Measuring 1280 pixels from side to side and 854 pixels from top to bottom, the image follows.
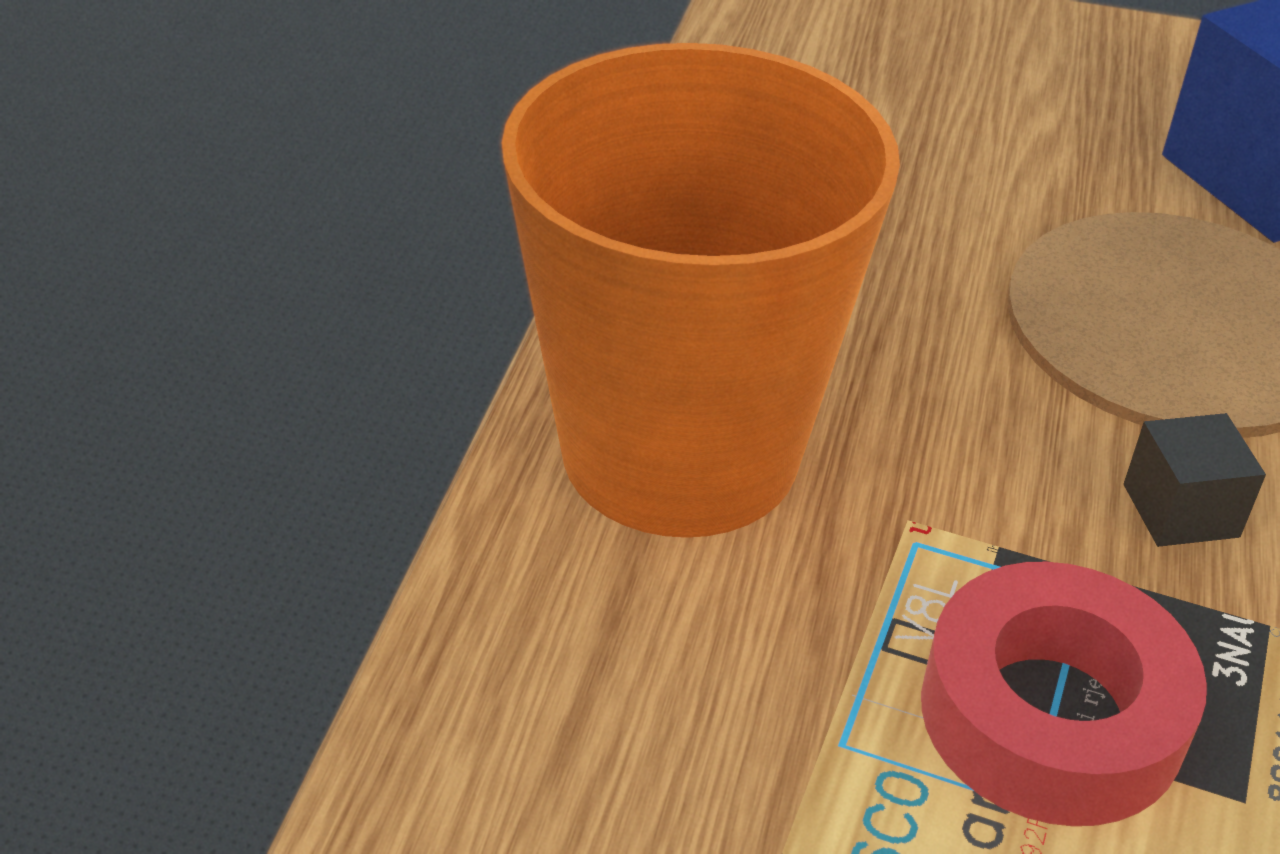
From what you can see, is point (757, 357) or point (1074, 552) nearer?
point (757, 357)

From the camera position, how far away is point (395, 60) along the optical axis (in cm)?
233.9

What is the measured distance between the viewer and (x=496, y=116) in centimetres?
223.9

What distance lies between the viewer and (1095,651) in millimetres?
373

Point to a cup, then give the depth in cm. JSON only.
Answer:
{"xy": [682, 336], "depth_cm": 35.1}

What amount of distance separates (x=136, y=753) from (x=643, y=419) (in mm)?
1209

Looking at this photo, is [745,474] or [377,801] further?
[745,474]

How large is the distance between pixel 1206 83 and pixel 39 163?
188.9 cm

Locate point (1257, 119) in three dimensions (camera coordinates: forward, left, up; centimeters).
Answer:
(49.6, -18.7, 9.3)

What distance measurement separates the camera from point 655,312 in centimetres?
34.6

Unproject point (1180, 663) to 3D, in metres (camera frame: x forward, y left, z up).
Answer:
(0.357, -0.118, -0.052)

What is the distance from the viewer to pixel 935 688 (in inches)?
14.03

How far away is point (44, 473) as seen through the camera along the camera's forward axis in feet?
5.62

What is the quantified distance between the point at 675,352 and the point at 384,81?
203.1cm

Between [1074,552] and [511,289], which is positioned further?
[511,289]

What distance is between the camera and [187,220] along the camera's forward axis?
6.704ft

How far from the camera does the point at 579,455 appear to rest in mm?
402

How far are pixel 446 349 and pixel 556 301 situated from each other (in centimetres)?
152.9
